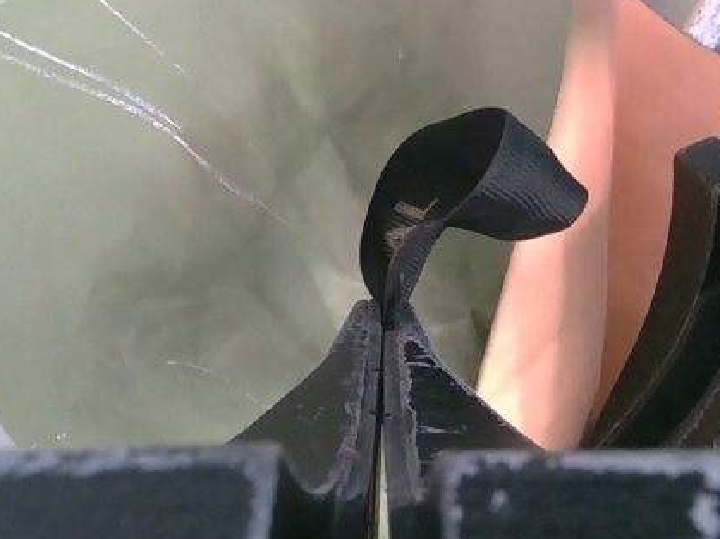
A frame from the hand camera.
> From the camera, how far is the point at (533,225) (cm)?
Maybe 12.8 cm.
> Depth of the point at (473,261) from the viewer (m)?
It's about 0.211 m away.
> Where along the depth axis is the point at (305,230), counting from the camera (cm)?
Its depth is about 23.4 cm.
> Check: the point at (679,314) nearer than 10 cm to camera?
No
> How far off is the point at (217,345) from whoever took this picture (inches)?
The camera is 8.8 in from the point at (217,345).
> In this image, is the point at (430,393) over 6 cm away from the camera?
Yes
